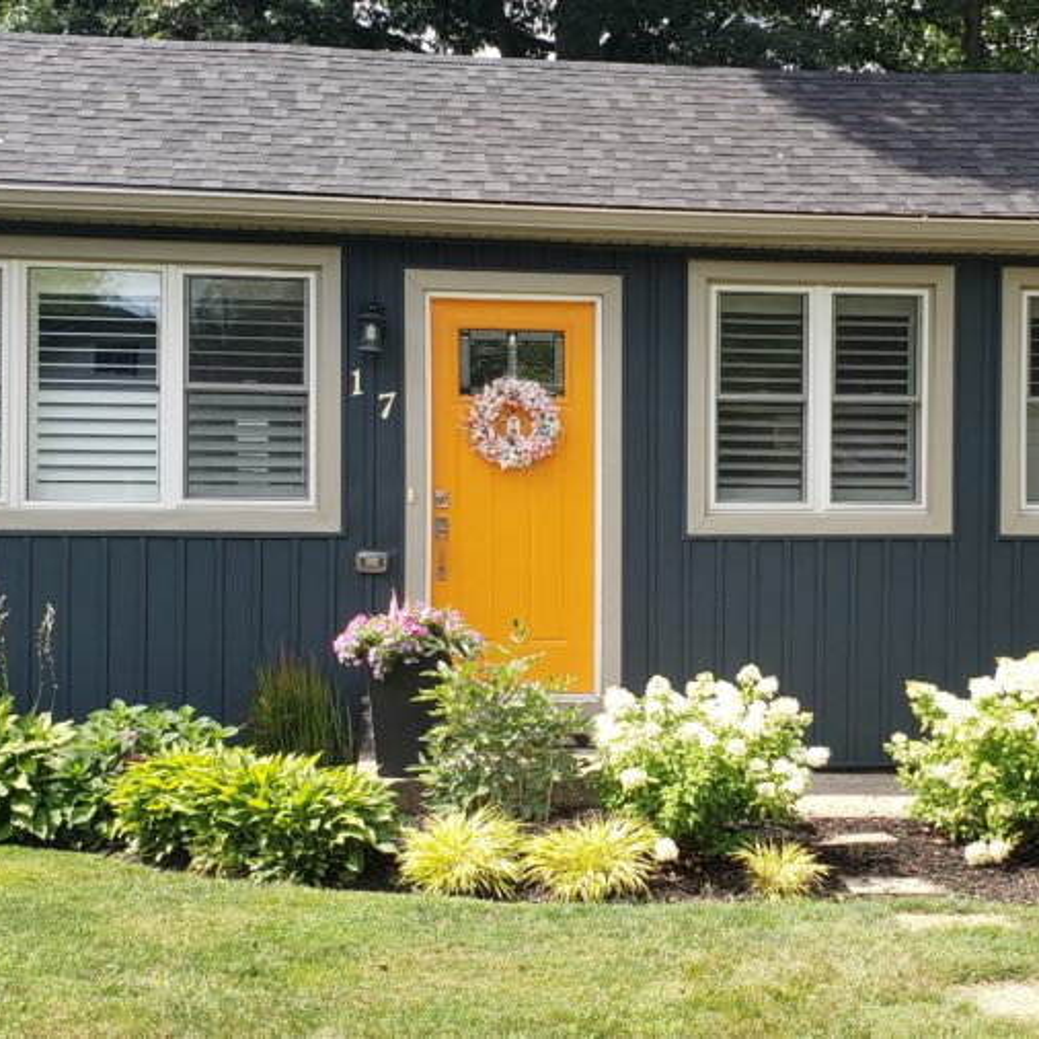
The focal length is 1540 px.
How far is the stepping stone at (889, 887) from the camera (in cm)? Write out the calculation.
Edge pixels: (844, 886), (943, 887)
Actual size ≈ 33.2 cm
Size in the image = √((943 - 844)² + (887 - 886)²) = 99 px
Distance from the camera = focal length × actual size / size in the image = 1540 × 33.2 / 99 = 516.4 cm
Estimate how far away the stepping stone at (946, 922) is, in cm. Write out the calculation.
Edge pixels: (895, 921), (1012, 922)
Actual size ≈ 35.7 cm
Size in the image = √((1012 - 895)² + (922 - 921)²) = 117 px
Distance from the camera = focal length × actual size / size in the image = 1540 × 35.7 / 117 = 469.9 cm
